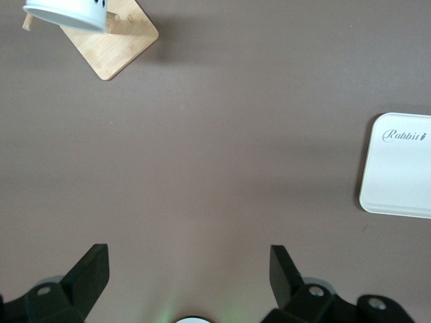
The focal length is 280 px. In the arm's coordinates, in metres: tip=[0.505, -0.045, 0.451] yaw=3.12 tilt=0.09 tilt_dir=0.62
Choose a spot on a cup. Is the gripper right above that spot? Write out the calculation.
Cup: at (69, 3)
Spot straight below the gripper: (217, 154)
Error right in the image ≈ -0.154 m
Error up in the image ≈ 0.214 m
Image right, in the arm's axes = (cos(yaw), sin(yaw)) = (cos(3.12), sin(3.12)) = (-1.000, 0.022)
Image up, in the arm's axes = (-sin(yaw), cos(yaw)) = (-0.022, -1.000)
Move = error right × image right + error up × image up = -0.154 × (-1.000, 0.022) + 0.214 × (-0.022, -1.000) = (0.149, -0.217) m
Goal = tip + move = (0.505, -0.045) + (0.149, -0.217) = (0.654, -0.262) m
Distance to move = √(0.149² + (-0.217)²) = 0.263 m
Lined up (within 0.02 m)? 0.263 ≥ 0.02, so no
